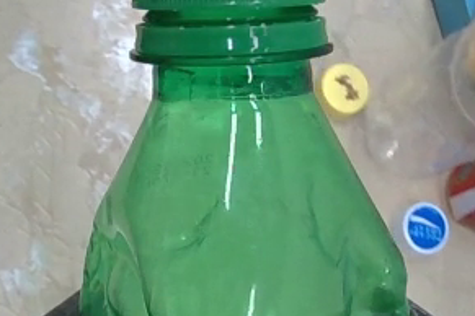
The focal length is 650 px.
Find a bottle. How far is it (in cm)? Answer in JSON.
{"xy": [245, 300], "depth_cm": 9.4}
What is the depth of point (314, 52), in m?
0.097
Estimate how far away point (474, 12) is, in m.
0.363
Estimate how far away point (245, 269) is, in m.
0.094
